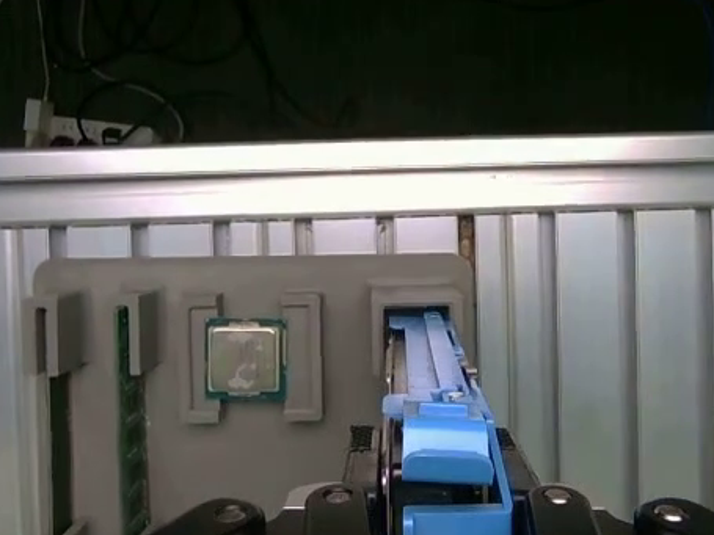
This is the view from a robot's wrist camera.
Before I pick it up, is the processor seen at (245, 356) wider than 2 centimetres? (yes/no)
Yes
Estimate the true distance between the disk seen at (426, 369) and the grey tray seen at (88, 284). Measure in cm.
Approximately 18.6 centimetres
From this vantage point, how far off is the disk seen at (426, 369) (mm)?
Approximately 182 millimetres
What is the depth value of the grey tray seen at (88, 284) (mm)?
Approximately 287 millimetres
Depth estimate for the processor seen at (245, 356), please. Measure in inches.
Approximately 11.1 inches
